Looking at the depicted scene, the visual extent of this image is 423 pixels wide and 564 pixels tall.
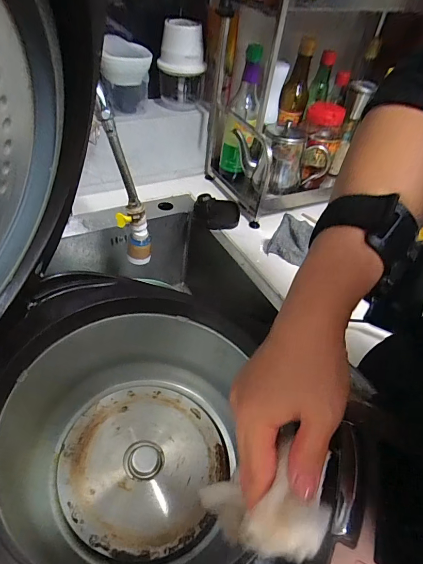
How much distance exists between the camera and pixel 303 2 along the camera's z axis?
0.620 metres

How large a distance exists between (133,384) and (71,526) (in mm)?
153

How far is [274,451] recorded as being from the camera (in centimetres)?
20.5

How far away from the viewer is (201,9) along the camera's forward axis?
0.879 meters

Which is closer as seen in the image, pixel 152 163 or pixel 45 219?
pixel 45 219

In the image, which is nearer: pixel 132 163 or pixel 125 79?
pixel 125 79

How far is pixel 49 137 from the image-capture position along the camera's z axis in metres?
0.247

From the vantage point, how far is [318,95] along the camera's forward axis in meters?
0.882

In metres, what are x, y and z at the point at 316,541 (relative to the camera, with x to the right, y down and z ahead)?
(0.057, 0.140, 0.175)

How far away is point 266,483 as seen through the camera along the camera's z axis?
0.668 feet

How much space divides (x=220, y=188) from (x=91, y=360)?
1.928 ft

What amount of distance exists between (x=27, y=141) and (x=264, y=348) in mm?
206

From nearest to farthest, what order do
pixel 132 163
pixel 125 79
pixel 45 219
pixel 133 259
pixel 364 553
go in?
pixel 364 553, pixel 45 219, pixel 133 259, pixel 125 79, pixel 132 163

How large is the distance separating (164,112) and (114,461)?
0.711 metres

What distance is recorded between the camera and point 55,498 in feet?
1.030

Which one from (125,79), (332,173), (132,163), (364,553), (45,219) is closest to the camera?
(364,553)

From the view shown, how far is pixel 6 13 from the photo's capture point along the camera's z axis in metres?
0.179

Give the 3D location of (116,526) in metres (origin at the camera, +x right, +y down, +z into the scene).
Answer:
(-0.089, 0.231, 0.301)

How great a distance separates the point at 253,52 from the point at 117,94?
288 millimetres

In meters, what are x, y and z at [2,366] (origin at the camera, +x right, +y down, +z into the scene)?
(-0.169, 0.069, 0.269)

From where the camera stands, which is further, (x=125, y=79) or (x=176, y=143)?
(x=176, y=143)

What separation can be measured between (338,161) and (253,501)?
0.947m

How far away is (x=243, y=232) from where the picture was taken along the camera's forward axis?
2.506 feet
